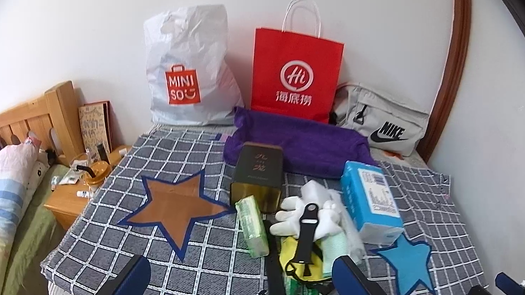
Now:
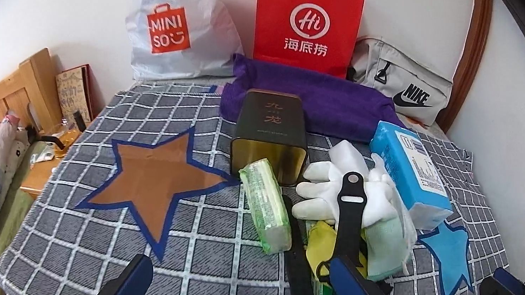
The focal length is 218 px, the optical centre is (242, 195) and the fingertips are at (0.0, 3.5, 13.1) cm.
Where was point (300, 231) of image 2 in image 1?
[276, 243]
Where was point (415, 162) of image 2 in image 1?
[371, 192]
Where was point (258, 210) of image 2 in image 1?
[246, 229]
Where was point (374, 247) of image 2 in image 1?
[327, 253]
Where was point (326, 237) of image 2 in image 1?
[291, 246]
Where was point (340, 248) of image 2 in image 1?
[299, 253]
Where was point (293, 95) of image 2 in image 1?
[276, 146]
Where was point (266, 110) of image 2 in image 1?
[255, 161]
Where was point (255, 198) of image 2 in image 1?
[243, 221]
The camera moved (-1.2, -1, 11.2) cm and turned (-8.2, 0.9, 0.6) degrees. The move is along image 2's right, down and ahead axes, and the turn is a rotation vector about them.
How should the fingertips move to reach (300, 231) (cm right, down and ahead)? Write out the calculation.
Same point in image 1: (276, 243)
Lens distortion: small
With the camera's turn undone = (276, 243) rotated by (8.2, -0.9, -0.6) degrees = (272, 211)
Shift in x = 272 - 300 = -28 px
Pixels from centre = 272 - 242 = 30 px
Depth = (focal length * move right - pixels from centre * move ahead) / shift = (218 * (-1.2) - 30 * 11.2) / (-28) = (-261.6 - 336) / (-28) = -597.6 / (-28) = 21.3 cm
Right of the camera: about 5.9 cm
Down from the camera: about 3.6 cm
Offset = (right, down, depth) - fingertips = (5.9, 3.6, 21.3) - (0.0, 3.5, 13.1) = (5.9, 0.1, 8.2) cm
Between the fingers? no
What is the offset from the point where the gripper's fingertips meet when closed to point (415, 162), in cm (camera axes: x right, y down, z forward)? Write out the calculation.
Same point in image 1: (371, 192)
Lens distortion: too large to triangulate
Estimated depth: about 22.3 cm
Right of the camera: about 23.3 cm
Down from the camera: about -4.5 cm
Offset = (right, down, depth) - fingertips = (23.3, -4.5, 22.3) - (0.0, 3.5, 13.1) = (23.3, -8.0, 9.2) cm
Between the fingers? no
